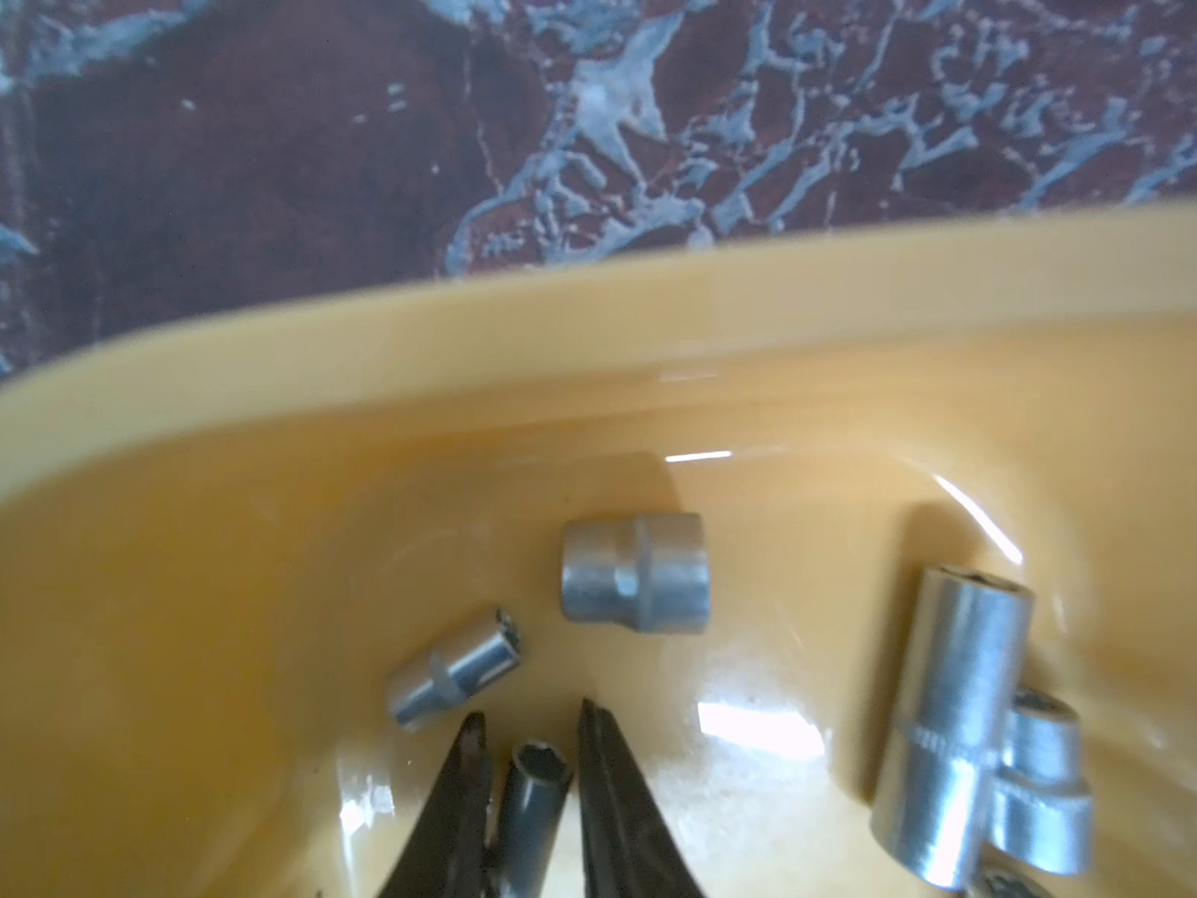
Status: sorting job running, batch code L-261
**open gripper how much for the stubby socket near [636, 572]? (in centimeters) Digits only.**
2.4

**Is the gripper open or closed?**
The gripper is open, with a gap between its fingers.

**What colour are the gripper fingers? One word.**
Black

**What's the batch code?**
L-261

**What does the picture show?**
Dark gripper fingers reach into a yellow-orange container holding several metal sockets, on a dark marbled surface with pale veins.

